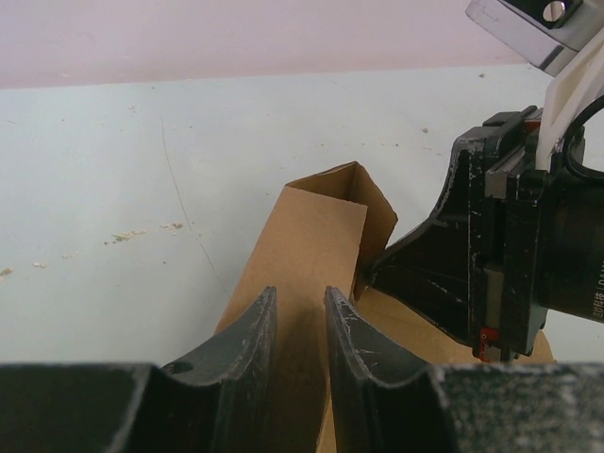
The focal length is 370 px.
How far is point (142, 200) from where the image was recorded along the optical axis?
0.32m

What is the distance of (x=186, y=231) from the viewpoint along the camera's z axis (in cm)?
30.1

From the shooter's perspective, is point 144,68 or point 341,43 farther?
point 341,43

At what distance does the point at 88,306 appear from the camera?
0.798 feet

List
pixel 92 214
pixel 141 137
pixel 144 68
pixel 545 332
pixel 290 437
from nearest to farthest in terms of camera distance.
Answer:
pixel 290 437 < pixel 545 332 < pixel 92 214 < pixel 141 137 < pixel 144 68

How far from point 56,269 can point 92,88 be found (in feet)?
0.93

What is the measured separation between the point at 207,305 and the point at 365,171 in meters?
0.14

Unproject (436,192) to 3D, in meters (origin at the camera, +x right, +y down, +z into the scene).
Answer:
(0.135, -0.039, 0.379)

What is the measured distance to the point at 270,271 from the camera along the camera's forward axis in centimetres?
16.6

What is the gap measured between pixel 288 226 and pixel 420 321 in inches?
5.38

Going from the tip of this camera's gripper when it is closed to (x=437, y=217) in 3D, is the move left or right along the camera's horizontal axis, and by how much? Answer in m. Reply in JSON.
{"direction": "right", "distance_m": 0.061}

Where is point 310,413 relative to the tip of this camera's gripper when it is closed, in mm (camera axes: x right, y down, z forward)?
(4, 47, -20)

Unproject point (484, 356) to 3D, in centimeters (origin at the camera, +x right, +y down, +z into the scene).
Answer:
(8.2, 5.8, 16.6)

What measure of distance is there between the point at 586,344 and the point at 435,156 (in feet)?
0.78

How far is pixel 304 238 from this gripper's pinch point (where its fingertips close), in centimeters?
3.4

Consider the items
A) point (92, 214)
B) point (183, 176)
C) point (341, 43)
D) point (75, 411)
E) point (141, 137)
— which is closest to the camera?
point (75, 411)

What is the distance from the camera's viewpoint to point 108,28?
43.1cm

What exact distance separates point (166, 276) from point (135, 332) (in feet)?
0.15

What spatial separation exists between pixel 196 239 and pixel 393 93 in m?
0.38

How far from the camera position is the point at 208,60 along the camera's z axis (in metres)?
0.50

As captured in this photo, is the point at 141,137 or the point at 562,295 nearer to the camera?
the point at 562,295

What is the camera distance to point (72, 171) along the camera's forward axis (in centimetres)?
33.6

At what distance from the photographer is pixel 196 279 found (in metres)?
0.27

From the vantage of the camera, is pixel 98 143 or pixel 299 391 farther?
pixel 98 143

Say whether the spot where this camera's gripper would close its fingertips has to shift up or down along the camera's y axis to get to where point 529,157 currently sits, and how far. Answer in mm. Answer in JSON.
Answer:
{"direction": "up", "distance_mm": 42}

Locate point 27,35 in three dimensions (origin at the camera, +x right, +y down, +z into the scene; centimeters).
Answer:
(-30.9, -21.6, 40.7)

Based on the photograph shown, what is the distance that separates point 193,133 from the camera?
1.318ft
